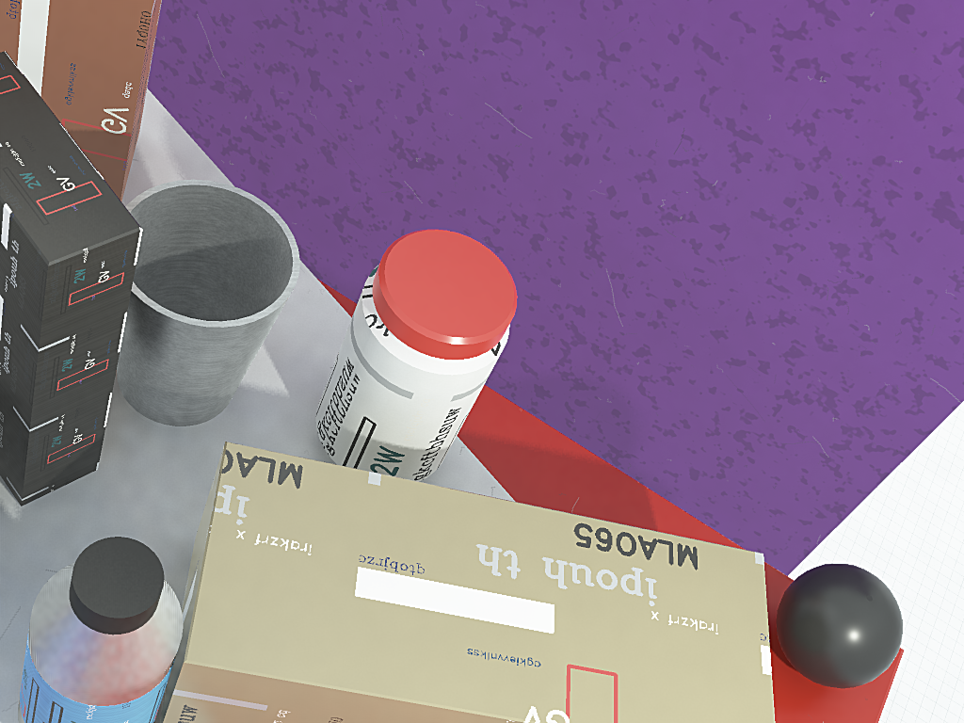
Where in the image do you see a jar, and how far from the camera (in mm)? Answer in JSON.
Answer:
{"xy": [416, 354], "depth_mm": 606}

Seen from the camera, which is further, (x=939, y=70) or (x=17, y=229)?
(x=939, y=70)

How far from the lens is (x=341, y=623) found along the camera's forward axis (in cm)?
55.0

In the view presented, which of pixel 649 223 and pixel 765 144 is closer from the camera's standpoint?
pixel 765 144

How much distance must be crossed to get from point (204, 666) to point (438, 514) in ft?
0.37

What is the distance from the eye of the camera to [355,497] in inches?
22.94

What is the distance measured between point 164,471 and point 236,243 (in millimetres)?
105

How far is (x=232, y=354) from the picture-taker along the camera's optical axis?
62.2 centimetres

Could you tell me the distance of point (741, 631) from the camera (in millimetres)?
601

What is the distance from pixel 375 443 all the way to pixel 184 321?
0.11 meters

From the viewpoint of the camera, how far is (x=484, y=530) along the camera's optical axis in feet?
1.94

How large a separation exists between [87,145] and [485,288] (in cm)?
21.0

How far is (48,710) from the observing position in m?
0.53

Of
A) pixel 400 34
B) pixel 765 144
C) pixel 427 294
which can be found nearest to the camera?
pixel 427 294

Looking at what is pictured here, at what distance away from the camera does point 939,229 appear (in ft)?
2.88

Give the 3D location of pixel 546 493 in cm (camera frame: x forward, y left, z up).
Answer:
(71.3, -3.1, -6.3)

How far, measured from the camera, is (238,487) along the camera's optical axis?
570 millimetres

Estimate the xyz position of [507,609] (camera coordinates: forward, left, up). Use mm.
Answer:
(575, -10, -96)

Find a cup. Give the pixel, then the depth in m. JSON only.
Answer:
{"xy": [205, 278], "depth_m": 0.674}
